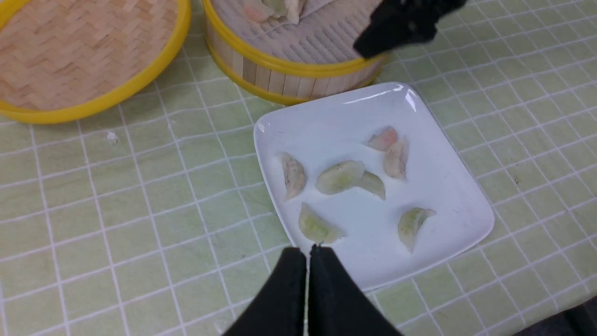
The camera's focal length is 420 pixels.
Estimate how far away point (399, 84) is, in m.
0.548
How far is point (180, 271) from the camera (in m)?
0.423
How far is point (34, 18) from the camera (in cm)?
53.2
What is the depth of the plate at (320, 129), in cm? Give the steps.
Actual size ≈ 23.5 cm
Edges: (336, 95), (411, 275)
Size in the image = √((411 - 336)² + (275 - 95)²) = 195 px
Depth = focal length · actual size / size in the image = 420 · 23.5 / 195 = 50.6 cm
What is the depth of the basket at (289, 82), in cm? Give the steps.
Actual size ≈ 20.3 cm
Edges: (206, 39), (357, 87)
Size in the image = √((357 - 206)² + (87 - 39)²) = 158 px
Depth = focal length · actual size / size in the image = 420 · 20.3 / 158 = 54.0 cm
